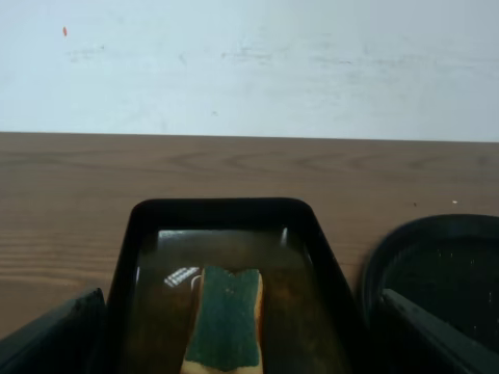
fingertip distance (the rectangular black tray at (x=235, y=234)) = 27.5 centimeters.
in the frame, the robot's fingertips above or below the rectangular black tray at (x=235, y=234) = Below.
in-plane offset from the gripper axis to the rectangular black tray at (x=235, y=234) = Left 0.5 centimeters and down 13.6 centimeters.
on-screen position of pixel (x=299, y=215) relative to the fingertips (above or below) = Above.
